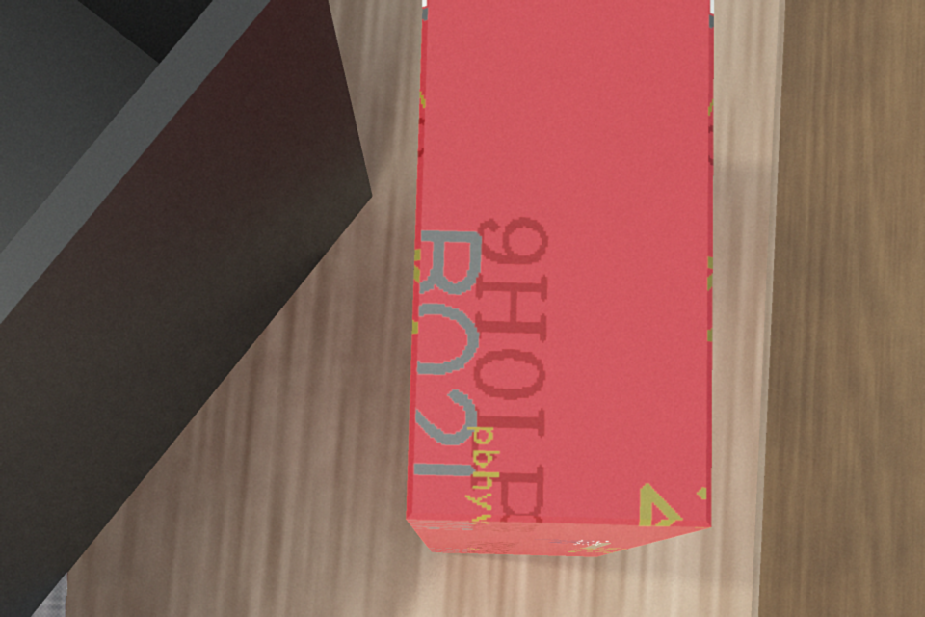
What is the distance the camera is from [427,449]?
0.741 feet

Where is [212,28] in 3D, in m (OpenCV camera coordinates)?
(-0.037, -0.042, 0.263)

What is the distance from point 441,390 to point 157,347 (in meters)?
0.132

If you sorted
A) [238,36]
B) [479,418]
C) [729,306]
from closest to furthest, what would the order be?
[479,418] < [238,36] < [729,306]

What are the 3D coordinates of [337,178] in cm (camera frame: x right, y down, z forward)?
(-2.7, -2.8, 38.5)

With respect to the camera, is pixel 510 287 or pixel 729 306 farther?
pixel 729 306

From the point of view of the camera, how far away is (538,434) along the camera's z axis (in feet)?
0.742

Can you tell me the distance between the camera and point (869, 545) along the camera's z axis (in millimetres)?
1080

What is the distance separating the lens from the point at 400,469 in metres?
0.422

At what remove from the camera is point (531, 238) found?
23.0cm

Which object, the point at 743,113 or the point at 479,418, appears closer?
the point at 479,418

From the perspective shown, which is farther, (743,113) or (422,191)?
(743,113)

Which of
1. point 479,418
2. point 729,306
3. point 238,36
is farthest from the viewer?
point 729,306

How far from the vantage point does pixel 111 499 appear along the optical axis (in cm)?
40.5

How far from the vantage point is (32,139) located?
432 mm

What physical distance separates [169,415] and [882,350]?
773 mm

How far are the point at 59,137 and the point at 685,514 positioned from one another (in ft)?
0.827

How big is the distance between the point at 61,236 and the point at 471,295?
0.219 feet

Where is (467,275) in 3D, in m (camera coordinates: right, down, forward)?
(0.001, -0.004, 0.229)

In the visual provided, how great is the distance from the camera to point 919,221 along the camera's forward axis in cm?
111.2

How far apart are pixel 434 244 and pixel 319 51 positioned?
86mm

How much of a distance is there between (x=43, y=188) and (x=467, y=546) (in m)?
0.150

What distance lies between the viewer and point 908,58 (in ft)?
3.702
